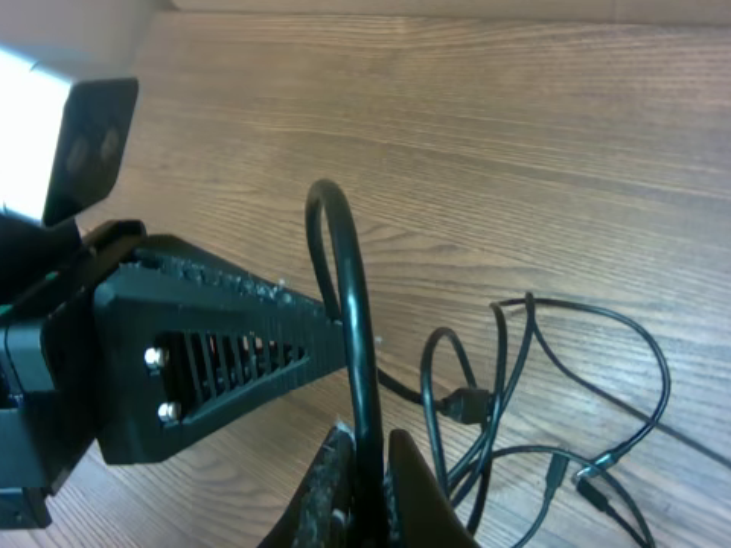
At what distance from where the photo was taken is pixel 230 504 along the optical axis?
489 millimetres

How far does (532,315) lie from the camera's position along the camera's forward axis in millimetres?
414

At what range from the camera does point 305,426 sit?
478mm

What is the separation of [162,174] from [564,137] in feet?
1.726

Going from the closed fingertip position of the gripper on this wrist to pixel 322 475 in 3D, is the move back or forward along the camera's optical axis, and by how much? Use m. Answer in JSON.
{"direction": "back", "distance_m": 0.023}

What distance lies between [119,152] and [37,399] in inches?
3.12

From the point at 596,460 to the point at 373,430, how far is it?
1.123 feet

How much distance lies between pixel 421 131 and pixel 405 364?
0.804 ft

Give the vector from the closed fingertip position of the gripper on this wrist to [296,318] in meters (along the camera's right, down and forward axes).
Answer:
(-0.026, -0.020, 0.068)

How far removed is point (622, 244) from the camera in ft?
1.307

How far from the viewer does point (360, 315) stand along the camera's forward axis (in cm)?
9.2

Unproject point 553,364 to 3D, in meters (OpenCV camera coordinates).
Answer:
(0.153, 0.073, 0.396)

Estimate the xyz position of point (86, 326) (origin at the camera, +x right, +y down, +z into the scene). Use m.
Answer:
(-0.080, 0.015, 0.144)

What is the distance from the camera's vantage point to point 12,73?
12.1 centimetres

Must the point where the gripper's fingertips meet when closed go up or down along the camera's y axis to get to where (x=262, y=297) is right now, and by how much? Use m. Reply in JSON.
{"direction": "up", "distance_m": 0.027}

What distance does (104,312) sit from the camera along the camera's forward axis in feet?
0.477

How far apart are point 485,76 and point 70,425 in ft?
1.592

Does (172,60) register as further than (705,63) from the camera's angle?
Yes

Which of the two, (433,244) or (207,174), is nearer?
(433,244)

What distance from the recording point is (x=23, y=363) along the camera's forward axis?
127 millimetres

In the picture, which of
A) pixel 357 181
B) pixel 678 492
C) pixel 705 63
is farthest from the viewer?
pixel 357 181

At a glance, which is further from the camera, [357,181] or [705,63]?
[357,181]

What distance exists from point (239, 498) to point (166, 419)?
373 mm

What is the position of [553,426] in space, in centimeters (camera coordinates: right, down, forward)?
(14.8, 12.0, 38.2)

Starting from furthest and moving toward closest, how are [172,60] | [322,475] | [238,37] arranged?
[172,60] → [238,37] → [322,475]

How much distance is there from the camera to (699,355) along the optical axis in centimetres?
35.2

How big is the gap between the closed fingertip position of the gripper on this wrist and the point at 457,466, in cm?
33.8
